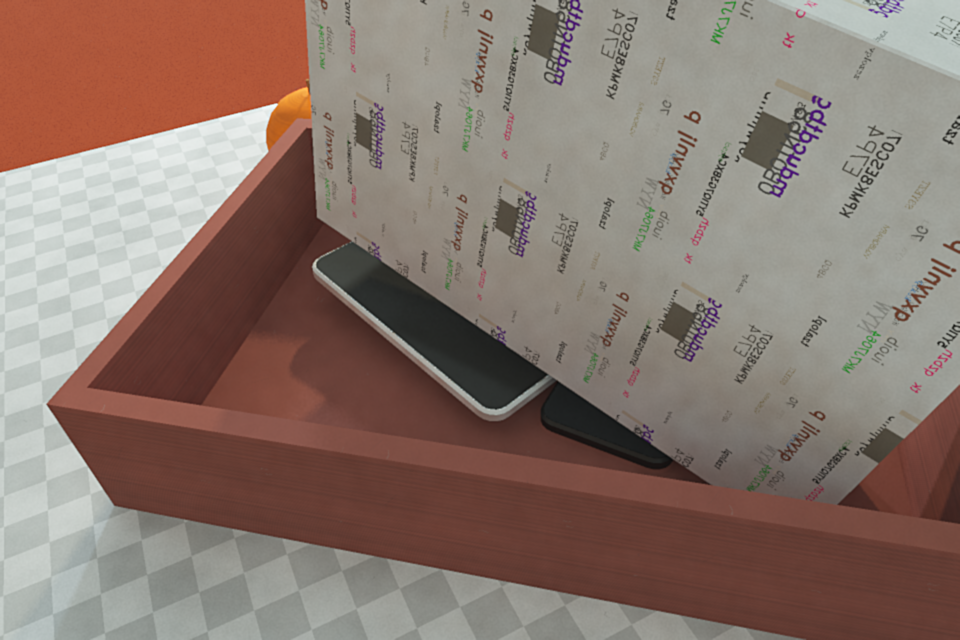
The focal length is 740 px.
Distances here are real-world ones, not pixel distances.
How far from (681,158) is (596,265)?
66 millimetres

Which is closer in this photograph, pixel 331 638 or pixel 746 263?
pixel 746 263

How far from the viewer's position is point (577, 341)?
1.116ft

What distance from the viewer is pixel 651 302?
0.979ft

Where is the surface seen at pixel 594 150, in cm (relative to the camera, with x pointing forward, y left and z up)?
(27.5, -4.3, 6.3)

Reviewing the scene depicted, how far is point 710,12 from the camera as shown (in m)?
0.220

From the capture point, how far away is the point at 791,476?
0.303 meters

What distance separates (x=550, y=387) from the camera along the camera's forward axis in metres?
0.401

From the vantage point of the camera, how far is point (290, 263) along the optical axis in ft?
1.601

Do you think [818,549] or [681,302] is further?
[681,302]

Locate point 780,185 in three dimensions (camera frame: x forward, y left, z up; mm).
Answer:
(236, -96, 43)

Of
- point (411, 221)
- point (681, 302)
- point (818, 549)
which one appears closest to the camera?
point (818, 549)

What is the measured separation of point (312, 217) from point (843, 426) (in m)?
0.363

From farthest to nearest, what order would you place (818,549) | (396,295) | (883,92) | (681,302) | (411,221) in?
1. (396,295)
2. (411,221)
3. (681,302)
4. (818,549)
5. (883,92)

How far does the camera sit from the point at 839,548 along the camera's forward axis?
0.252m

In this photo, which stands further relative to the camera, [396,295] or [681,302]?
[396,295]

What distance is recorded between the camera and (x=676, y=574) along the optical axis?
0.286 meters

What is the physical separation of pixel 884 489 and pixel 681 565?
0.416 ft

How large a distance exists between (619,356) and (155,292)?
227 mm

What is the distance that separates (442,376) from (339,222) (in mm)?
106

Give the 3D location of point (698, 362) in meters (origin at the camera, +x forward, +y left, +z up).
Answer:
(0.300, -0.089, -0.017)

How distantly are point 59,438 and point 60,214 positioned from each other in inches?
9.51

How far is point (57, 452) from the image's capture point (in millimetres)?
390
